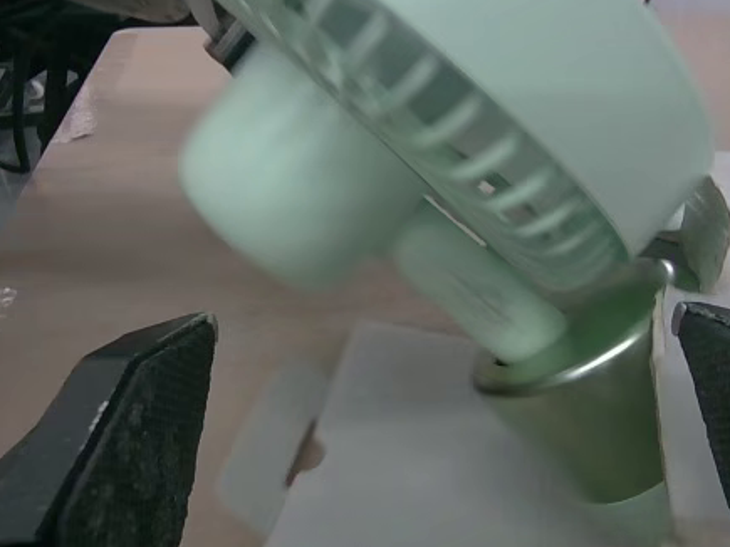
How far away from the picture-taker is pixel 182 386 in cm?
8.6

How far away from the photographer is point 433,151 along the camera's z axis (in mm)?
92

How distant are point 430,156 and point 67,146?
33.1 cm

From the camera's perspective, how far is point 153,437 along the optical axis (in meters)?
0.07

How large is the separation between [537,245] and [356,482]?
0.12m

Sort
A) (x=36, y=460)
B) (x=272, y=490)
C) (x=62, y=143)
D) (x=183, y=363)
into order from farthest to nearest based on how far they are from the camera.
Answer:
(x=62, y=143), (x=272, y=490), (x=183, y=363), (x=36, y=460)

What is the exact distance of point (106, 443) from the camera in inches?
2.54

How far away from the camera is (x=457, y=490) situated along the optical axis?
19.8cm

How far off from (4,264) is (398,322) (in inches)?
6.71

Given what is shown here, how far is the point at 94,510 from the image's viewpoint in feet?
0.20

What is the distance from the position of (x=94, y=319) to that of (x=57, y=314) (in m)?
0.01

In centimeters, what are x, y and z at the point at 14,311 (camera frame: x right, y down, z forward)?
(-13.7, 1.5, 26.0)

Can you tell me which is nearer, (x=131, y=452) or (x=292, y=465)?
(x=131, y=452)

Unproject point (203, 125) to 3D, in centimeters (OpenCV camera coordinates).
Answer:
(-3.3, -3.1, 13.7)

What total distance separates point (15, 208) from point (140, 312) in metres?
0.11

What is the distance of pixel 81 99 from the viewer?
419 millimetres

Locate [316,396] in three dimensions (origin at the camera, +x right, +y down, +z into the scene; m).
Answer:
(-0.017, 0.043, 0.227)

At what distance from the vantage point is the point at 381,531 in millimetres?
187

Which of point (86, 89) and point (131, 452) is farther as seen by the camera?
point (86, 89)

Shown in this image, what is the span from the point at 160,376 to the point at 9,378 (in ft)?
0.61

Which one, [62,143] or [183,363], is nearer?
[183,363]

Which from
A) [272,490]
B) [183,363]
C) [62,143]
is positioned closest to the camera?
[183,363]

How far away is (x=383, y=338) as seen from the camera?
25.0 cm
